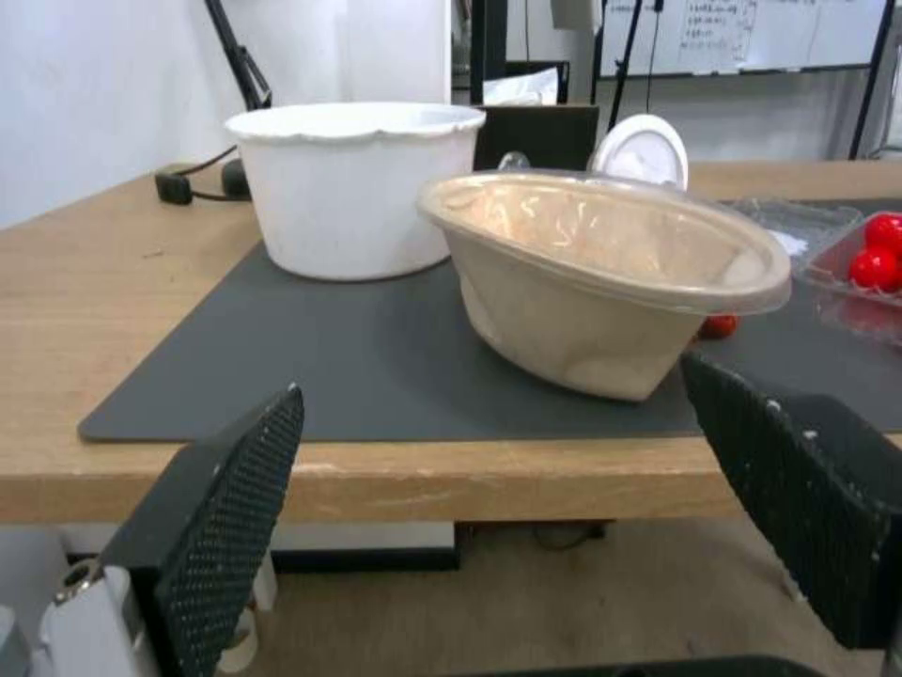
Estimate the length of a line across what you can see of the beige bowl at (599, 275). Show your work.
Physical size: about 13.4 cm
Edges: (580, 390), (615, 180)
Apparent size = sqrt((615 - 580)^2 + (390 - 180)^2) = 213 px
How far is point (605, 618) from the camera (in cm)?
104.4
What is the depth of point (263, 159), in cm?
34.4
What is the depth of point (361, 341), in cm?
30.4
